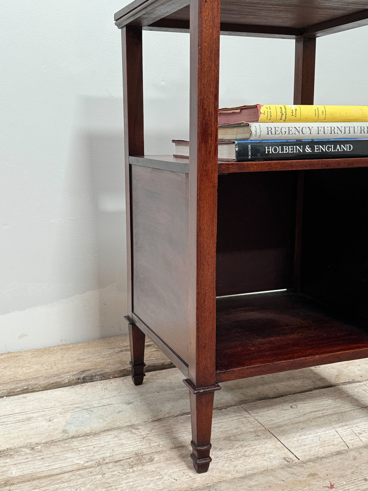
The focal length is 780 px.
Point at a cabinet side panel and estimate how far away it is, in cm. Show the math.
Position in the image: (162, 254)
Endpoints: (153, 168), (185, 361)
Size in the image = sqrt((185 - 153)^2 + (361 - 168)^2) = 196 px
Physical size: about 31.5 cm
Depth = focal length * physical size / size in the image = 780 * 31.5 / 196 = 125.4 cm
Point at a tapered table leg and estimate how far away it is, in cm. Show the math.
Position in the image: (201, 424)
Endpoints: (201, 387), (201, 473)
Size in the image = 473 - 387 = 86 px
Physical size: about 12.7 cm
Depth = focal length * physical size / size in the image = 780 * 12.7 / 86 = 115.2 cm
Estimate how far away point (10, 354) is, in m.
1.57
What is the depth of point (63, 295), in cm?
160.9
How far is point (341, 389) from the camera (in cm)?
142.1
